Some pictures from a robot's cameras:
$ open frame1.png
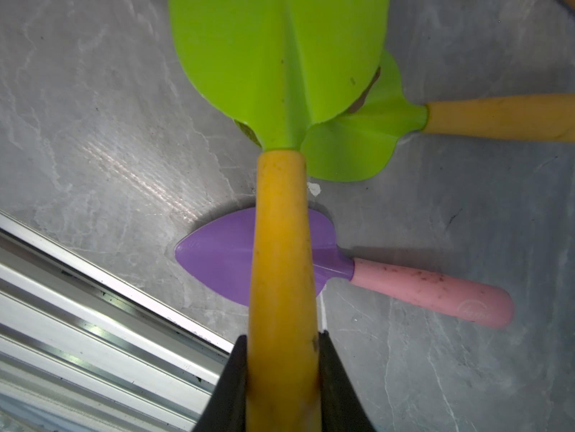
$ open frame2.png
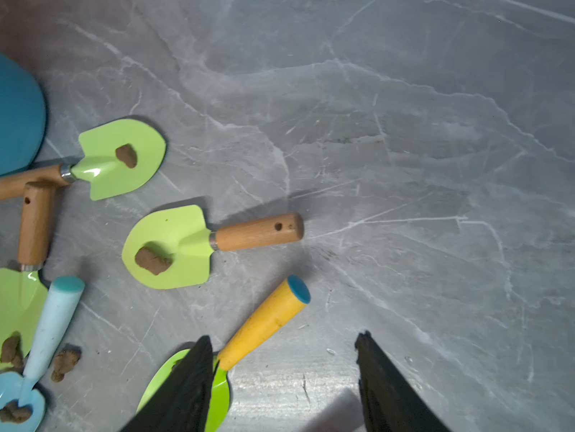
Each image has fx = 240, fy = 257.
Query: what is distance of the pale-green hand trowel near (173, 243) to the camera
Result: The camera depth at the pale-green hand trowel near (173, 243) is 24.4 cm.
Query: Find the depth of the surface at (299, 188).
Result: The depth of the surface at (299, 188) is 23.4 cm.
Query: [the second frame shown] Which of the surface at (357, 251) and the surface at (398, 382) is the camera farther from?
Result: Between the surface at (357, 251) and the surface at (398, 382), the one lying at greater depth is the surface at (357, 251).
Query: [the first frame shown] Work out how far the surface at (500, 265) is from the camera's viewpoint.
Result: Measured from the camera, the surface at (500, 265) is 19.4 cm away.
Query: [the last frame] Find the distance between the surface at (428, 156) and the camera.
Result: The surface at (428, 156) has a depth from the camera of 22.0 cm.
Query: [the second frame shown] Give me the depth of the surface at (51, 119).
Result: From the lens, the surface at (51, 119) is about 28.5 cm away.
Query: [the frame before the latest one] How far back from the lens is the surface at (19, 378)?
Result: Seen from the camera, the surface at (19, 378) lies at a depth of 17.2 cm.
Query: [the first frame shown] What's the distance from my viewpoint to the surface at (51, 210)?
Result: From the lens, the surface at (51, 210) is about 14.4 cm away.
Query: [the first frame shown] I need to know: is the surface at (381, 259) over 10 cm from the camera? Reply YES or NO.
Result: YES
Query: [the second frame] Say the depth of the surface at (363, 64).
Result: The camera depth at the surface at (363, 64) is 23.6 cm.
